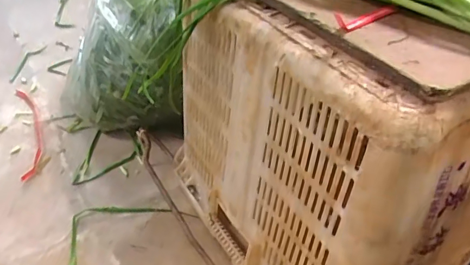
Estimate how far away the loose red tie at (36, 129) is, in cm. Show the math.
Opposite edges: (19, 89), (25, 181)
Actual span ≈ 19.0 cm
Span in pixels = √((25 - 19)² + (181 - 89)²) = 92 px
Focal length ≈ 410 px
Depth = focal length × actual span / span in pixels = 410 × 19.0 / 92 = 84.7 cm
